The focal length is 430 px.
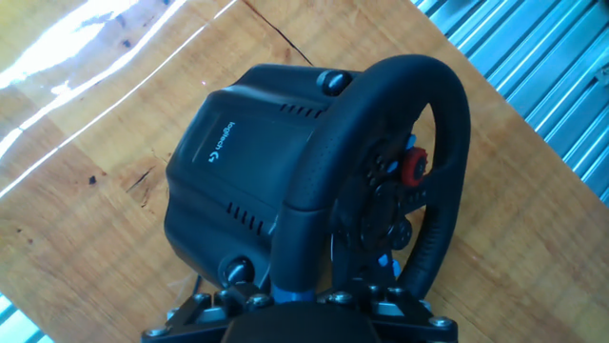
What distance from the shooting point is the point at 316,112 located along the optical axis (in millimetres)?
393

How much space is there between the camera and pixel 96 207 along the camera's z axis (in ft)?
1.598

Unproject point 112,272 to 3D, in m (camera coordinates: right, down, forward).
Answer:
(-0.217, 0.117, 0.483)

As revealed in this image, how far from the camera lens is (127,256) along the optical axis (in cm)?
48.7

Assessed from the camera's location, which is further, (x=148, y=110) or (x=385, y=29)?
(x=385, y=29)

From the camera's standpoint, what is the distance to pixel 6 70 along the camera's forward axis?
1.589ft

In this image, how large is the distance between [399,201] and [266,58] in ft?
0.870

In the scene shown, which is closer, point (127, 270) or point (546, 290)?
point (127, 270)

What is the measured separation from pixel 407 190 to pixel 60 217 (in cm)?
37.7

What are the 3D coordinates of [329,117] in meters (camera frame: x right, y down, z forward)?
(0.014, -0.032, 0.277)

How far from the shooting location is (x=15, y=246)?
0.467 m

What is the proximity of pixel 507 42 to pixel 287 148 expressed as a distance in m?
0.416

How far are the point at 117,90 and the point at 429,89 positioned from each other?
1.179 feet

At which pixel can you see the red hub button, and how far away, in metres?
[412, 168], 0.377 metres

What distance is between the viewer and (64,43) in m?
0.500

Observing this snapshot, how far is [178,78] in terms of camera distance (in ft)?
1.707

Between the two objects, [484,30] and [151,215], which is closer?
[151,215]

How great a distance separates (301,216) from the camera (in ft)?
0.868
